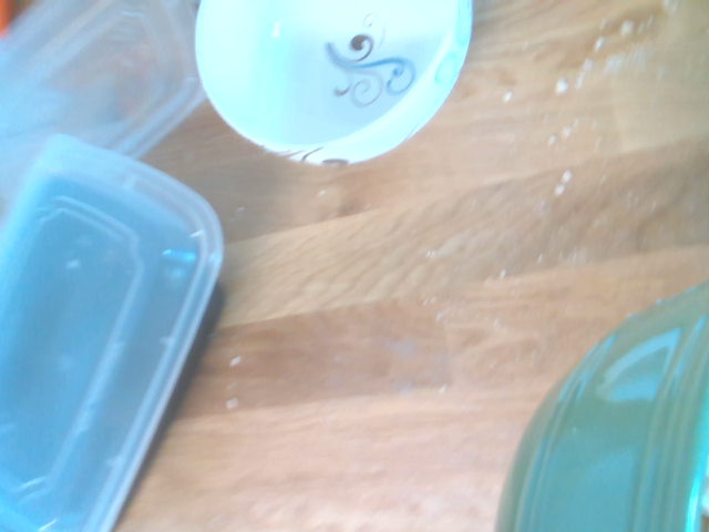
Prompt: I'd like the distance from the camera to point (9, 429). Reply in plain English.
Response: The camera is 35.6 cm from point (9, 429).

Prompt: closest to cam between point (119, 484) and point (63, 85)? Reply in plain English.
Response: Should be point (119, 484).

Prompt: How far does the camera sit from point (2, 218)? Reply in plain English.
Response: Around 45.1 cm.

